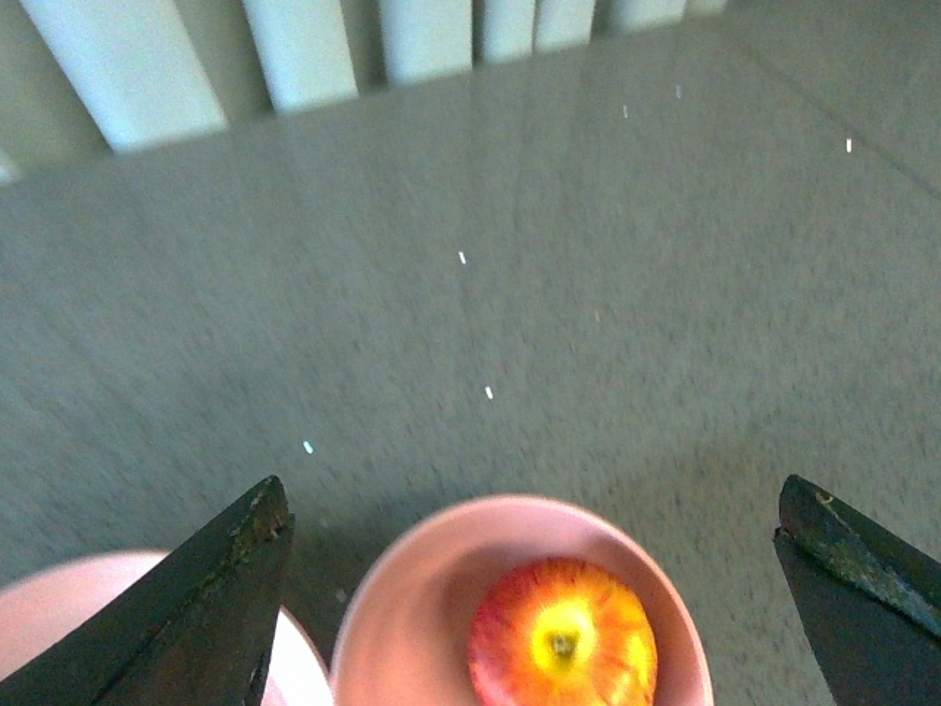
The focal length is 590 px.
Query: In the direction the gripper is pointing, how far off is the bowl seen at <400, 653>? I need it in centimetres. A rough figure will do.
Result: 7 centimetres in the pointing direction.
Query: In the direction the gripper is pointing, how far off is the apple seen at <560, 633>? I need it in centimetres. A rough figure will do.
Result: 5 centimetres in the pointing direction.
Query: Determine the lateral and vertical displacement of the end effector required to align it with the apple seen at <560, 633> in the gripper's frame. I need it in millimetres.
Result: You'd move 23 millimetres to the right and 112 millimetres down.
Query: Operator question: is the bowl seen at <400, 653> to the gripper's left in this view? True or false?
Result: true
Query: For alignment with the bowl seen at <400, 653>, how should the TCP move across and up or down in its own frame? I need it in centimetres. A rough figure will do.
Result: To center the bowl seen at <400, 653> on the tool axis, the gripper moves 4 centimetres to the left and 15 centimetres down.
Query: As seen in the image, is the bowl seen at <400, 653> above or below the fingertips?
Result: In the image, the bowl seen at <400, 653> is below the fingertips.
